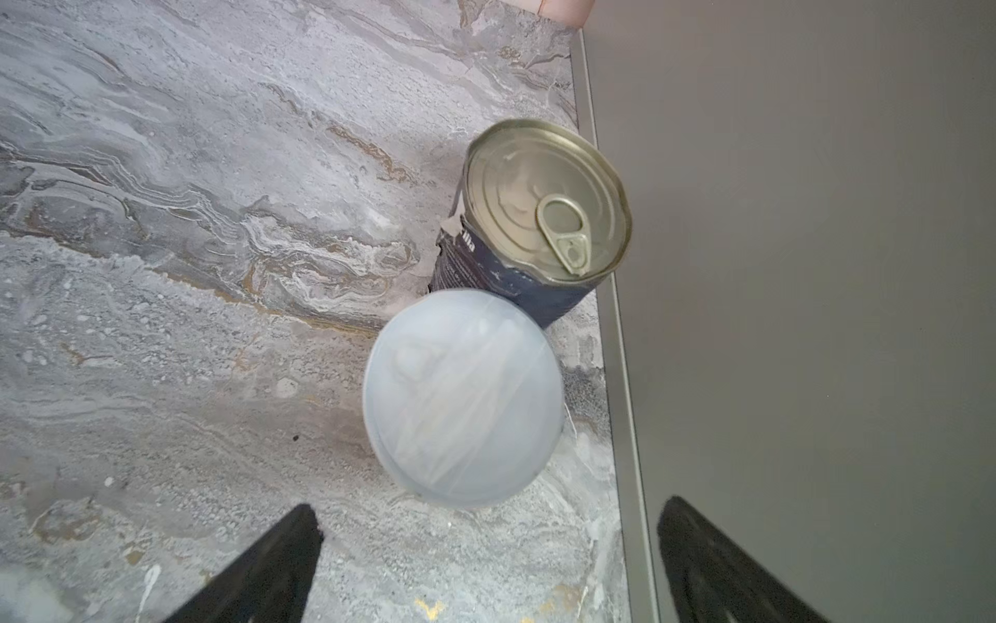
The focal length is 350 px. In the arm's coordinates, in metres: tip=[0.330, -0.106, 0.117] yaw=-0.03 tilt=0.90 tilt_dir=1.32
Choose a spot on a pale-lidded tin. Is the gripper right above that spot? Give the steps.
Pale-lidded tin: pixel (534, 236)
Going straight down, the gripper lands at: (467, 516)
Offset right in the image ≈ 0.020 m
Offset up in the image ≈ 0.091 m
Image right, in the arm's axes = (cos(yaw), sin(yaw)) = (cos(-0.03), sin(-0.03)) = (1.000, -0.030)
Image up, in the arm's axes = (-sin(yaw), cos(yaw)) = (0.030, 1.000)
Move = offset right · image right + offset up · image up = 0.020 · (1.000, -0.030) + 0.091 · (0.030, 1.000) = (0.023, 0.090) m
Goal = tip + move = (0.330, -0.106) + (0.023, 0.090) = (0.353, -0.016) m
Length of the move = √(0.023² + 0.090²) = 0.093 m
Lined up (within 0.02 m)? 0.093 ≥ 0.02, so no
